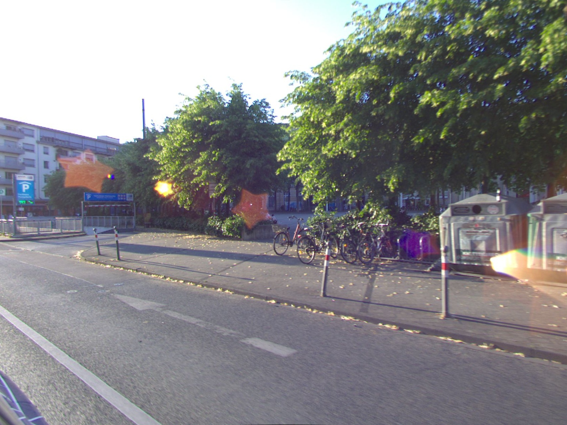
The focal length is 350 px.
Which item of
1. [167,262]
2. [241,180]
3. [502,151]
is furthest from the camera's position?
[241,180]

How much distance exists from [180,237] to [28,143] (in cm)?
6740

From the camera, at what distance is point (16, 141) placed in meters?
66.1

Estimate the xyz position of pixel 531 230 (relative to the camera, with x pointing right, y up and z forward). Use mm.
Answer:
(4634, -324, 6557)

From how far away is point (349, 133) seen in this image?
10.4m

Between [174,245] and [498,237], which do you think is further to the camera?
[174,245]

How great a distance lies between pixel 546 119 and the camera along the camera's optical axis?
751 cm

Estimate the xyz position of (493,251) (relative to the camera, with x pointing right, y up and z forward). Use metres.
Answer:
(4.00, -0.73, 6.70)

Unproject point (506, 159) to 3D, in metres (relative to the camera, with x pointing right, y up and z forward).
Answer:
(5.65, 1.30, 8.87)

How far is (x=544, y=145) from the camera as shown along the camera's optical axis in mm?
7576

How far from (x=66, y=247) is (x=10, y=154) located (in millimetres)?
63197

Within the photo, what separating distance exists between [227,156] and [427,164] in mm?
9605

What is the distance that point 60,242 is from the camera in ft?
64.2

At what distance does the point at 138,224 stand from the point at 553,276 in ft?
115

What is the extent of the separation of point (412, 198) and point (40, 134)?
263 feet

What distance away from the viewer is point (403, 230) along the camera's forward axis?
9.43 metres

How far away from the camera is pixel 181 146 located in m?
18.6

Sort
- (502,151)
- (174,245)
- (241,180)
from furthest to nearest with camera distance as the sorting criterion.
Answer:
(241,180) → (174,245) → (502,151)

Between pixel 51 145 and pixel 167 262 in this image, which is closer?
pixel 167 262

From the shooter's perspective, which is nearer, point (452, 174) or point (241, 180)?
point (452, 174)

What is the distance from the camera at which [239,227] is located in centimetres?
1610

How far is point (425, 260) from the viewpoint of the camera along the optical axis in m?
8.62

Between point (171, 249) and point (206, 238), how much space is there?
142 inches
